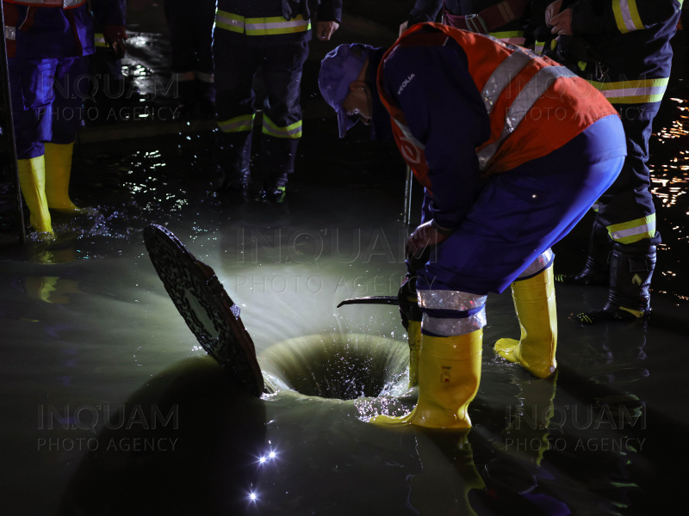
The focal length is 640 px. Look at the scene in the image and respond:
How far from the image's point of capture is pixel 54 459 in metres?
1.93

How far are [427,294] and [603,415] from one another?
2.68 ft

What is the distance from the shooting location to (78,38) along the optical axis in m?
3.59

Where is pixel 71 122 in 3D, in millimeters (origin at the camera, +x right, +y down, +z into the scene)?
(-1628, -810, 3818)

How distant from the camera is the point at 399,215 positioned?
13.8 feet

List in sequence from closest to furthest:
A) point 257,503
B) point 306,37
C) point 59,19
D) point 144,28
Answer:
1. point 257,503
2. point 59,19
3. point 306,37
4. point 144,28

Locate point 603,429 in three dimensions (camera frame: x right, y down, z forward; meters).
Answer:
(0.88, 0.58, 2.19)

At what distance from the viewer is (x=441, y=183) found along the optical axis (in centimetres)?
190

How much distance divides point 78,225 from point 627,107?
9.94 feet

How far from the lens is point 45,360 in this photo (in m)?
2.41

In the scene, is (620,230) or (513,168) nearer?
(513,168)

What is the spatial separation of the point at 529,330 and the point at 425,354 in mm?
606

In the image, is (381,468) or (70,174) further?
(70,174)

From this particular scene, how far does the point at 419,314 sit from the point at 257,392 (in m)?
0.67

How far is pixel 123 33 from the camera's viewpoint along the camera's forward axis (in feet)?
13.4

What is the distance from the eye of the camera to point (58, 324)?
268cm

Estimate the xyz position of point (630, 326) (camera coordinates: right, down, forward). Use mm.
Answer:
(1273, 305, 2885)

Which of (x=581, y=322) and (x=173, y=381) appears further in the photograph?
(x=581, y=322)

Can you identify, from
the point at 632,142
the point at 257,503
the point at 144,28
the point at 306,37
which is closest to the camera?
the point at 257,503

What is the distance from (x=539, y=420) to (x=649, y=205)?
1.18 m

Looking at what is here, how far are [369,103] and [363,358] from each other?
1.17 meters

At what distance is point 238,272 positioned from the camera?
3372 millimetres

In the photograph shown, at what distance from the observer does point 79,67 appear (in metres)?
3.73
